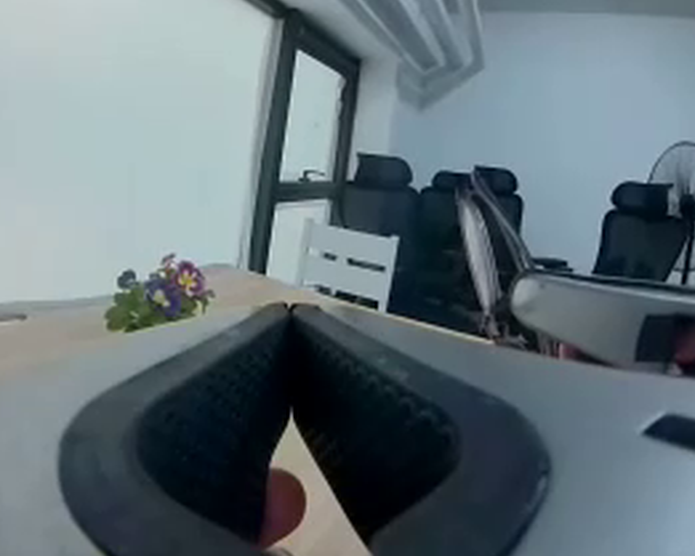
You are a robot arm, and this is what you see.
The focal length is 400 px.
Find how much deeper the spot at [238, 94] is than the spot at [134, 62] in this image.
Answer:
~51.0 centimetres
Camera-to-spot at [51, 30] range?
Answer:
~71.8 centimetres
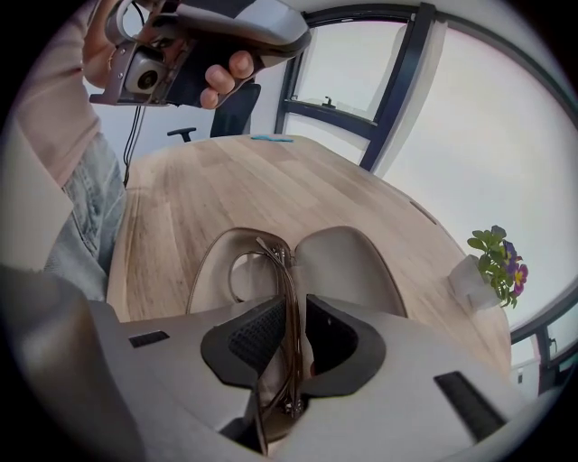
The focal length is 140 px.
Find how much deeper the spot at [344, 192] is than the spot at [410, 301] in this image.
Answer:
~15.6 centimetres
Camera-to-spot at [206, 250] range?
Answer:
~14.0 centimetres
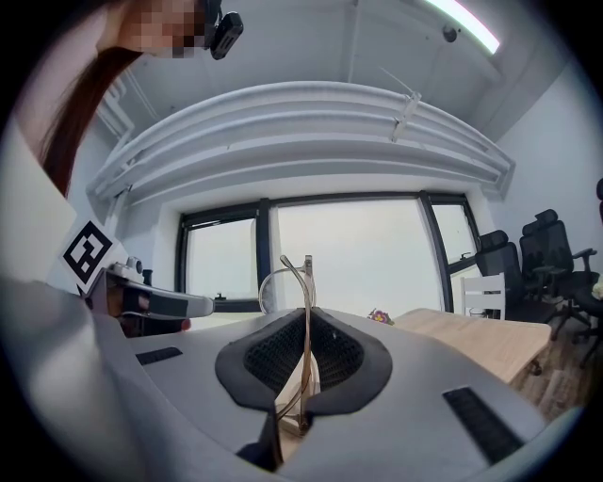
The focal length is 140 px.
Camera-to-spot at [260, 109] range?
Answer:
~64.3 centimetres
